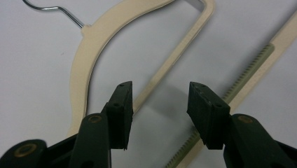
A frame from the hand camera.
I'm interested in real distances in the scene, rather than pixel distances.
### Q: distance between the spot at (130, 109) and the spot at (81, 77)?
Straight line: 6.5cm.

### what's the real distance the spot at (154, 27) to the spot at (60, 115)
Straight line: 11.0cm.

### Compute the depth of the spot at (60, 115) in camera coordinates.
13.2cm from the camera.

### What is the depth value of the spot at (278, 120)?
11.9cm from the camera.

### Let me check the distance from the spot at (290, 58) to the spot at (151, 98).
Approximately 11.2cm.

